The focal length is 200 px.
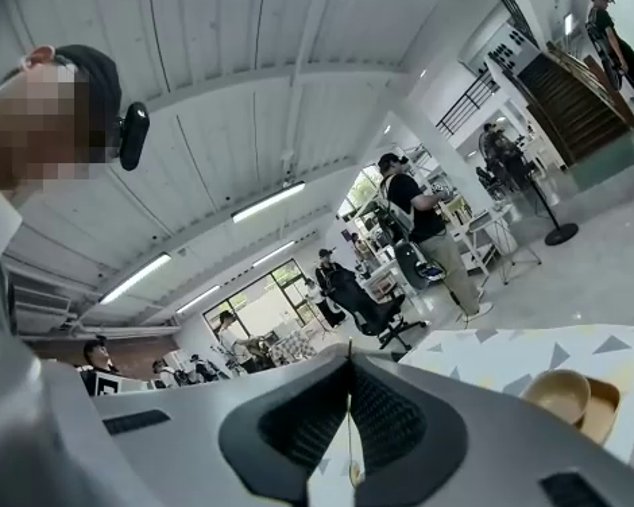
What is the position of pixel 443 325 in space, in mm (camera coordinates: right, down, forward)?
(1317, 780, 1820)

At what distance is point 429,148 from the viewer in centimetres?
233.2

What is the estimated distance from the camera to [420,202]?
138.1cm

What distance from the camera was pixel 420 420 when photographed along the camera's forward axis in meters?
0.059

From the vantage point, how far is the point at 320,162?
3.515m

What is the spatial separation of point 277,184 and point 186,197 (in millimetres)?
1471

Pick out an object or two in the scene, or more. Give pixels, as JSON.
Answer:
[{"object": "wooden cup", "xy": [557, 395]}, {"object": "spoon", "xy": [351, 448]}]

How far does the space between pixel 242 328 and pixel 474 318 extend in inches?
173.31

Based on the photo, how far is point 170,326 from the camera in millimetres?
4453

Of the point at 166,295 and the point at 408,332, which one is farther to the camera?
the point at 166,295

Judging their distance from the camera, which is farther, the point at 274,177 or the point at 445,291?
the point at 274,177

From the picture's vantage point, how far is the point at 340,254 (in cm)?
460.8

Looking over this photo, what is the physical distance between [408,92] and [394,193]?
2.024 m

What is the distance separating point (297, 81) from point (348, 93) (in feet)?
3.563

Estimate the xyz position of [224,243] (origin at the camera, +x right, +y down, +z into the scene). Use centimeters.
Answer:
(-186.7, -20.4, 404.1)

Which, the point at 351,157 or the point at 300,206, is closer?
the point at 351,157

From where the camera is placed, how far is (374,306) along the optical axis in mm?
1971

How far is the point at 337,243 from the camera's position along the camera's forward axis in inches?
183.05
